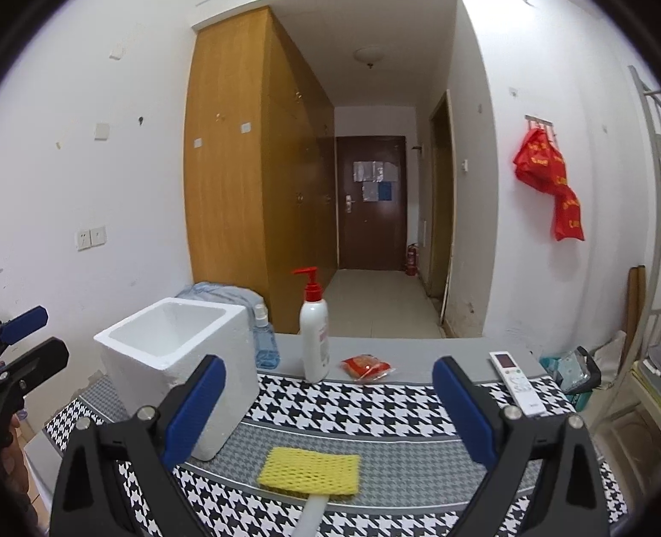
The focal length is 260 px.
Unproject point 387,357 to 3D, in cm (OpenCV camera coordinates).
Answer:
(11.5, 17.8, 49.4)

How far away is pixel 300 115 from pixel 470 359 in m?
2.198

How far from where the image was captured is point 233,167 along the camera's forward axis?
1399 millimetres

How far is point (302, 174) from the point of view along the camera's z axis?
7.093 ft

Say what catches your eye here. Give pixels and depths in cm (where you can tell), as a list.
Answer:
- small blue bottle (264, 339): 46.2 cm
- table (413, 424): 31.6 cm
- red packet (365, 367): 43.2 cm
- pump bottle (314, 335): 40.4 cm
- yellow mesh sponge (311, 471)

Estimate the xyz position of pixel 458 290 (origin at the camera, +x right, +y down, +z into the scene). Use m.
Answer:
(0.954, 0.154, 1.786)

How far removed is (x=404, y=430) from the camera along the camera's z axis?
1.005 ft

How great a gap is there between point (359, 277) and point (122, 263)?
2978mm

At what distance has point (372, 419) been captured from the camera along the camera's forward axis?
335mm

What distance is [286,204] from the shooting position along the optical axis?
5.923ft

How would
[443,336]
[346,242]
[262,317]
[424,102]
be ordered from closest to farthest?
[262,317]
[443,336]
[424,102]
[346,242]

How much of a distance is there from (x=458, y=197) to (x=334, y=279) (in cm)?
212.1

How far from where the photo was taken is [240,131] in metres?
1.335

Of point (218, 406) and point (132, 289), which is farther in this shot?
point (132, 289)

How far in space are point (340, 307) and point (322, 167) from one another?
62.66 inches

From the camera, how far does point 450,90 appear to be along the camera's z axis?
5.117 feet

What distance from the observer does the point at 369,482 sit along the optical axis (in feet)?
0.748

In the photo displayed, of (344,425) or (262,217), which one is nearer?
(344,425)
